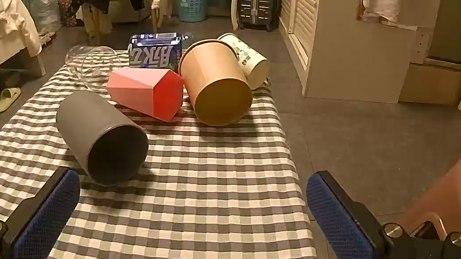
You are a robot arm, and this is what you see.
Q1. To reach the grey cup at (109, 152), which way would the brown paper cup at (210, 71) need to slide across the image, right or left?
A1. Left

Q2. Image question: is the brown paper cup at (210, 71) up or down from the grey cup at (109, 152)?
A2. Up

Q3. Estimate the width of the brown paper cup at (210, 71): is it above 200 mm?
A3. No

